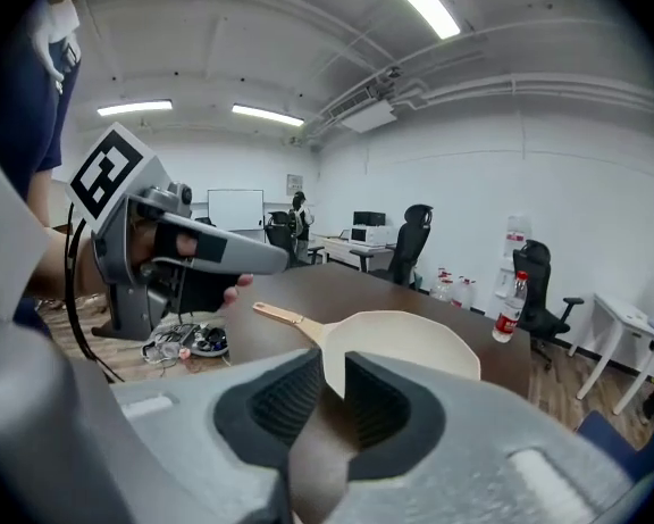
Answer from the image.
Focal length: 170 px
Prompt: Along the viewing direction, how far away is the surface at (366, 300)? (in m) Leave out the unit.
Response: 0.7

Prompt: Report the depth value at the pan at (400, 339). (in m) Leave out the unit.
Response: 0.4

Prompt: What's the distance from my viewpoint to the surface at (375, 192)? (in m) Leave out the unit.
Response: 3.1

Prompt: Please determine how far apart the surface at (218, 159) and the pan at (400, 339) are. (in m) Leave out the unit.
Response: 4.5

